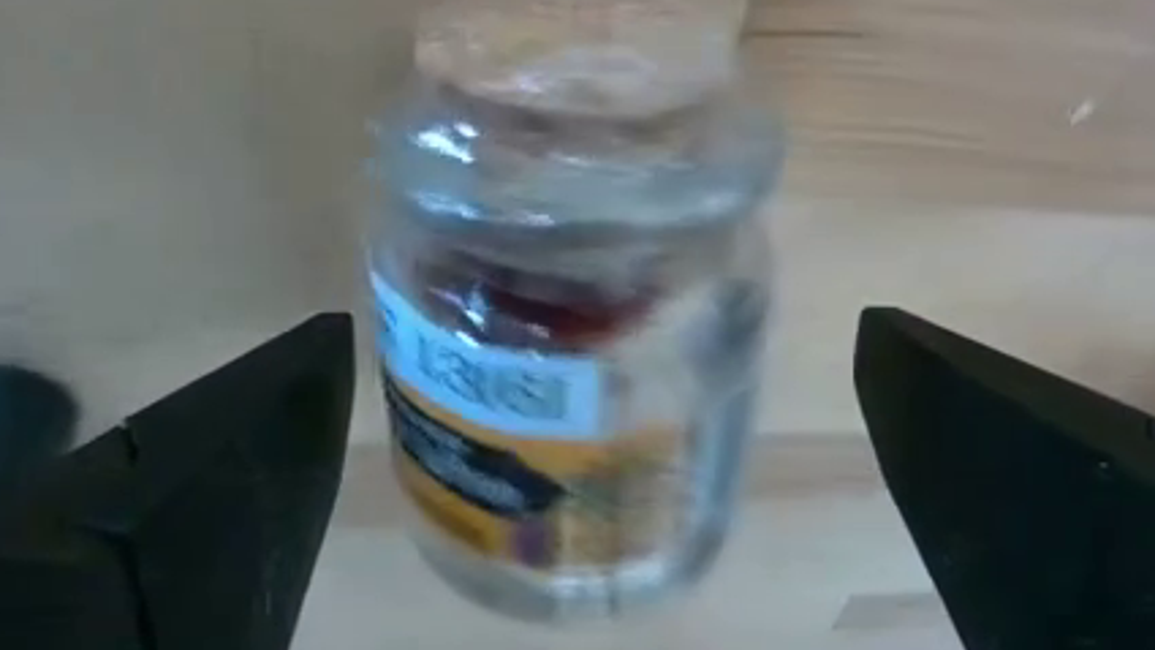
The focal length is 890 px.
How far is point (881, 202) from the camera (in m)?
0.123
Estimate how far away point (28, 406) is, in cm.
10.9
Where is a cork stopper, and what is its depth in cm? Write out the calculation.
Location: (563, 47)
Edge pixels: (417, 50), (732, 50)
Span in the image = 732 − 417 = 315 px
Actual span ≈ 3.8 cm
Depth = focal length × actual span ÷ span in the image = 890 × 3.8 ÷ 315 = 10.7 cm
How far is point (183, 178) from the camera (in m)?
0.104
